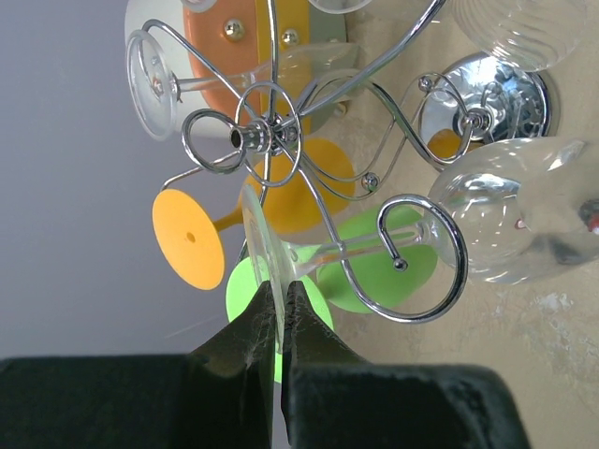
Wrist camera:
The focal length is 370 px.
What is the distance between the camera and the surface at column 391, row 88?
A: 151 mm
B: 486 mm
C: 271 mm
B
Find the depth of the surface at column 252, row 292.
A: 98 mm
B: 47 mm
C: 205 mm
C
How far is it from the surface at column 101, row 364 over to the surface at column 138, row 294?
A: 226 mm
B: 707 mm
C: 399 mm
B
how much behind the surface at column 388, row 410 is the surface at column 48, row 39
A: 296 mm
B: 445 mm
B
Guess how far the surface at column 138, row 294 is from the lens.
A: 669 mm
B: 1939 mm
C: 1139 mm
A
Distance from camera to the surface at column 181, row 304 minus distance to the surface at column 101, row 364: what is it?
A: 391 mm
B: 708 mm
B
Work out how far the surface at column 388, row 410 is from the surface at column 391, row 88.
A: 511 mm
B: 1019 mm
A
